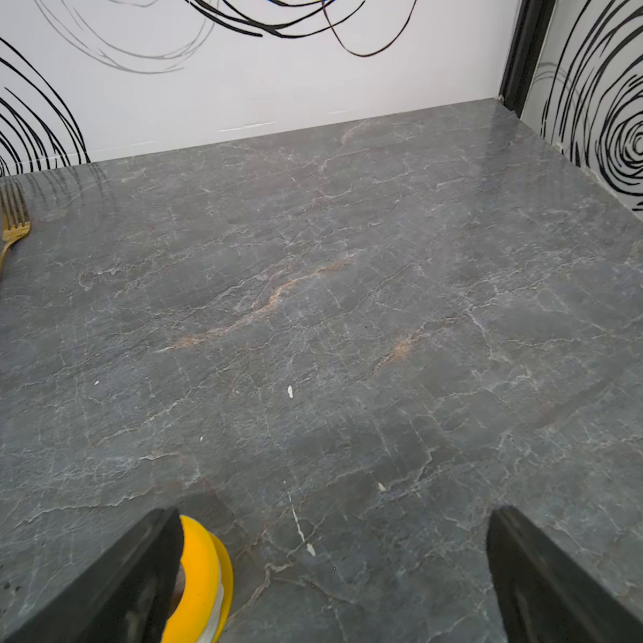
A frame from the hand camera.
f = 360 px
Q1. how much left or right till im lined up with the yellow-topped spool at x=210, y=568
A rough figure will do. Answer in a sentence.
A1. My estimate is 6 cm left.

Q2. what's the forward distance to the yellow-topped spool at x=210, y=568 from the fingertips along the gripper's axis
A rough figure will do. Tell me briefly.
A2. 4 cm or so.

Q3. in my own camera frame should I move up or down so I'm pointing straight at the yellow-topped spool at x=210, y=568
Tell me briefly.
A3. Down, toward the yellow-topped spool at x=210, y=568.

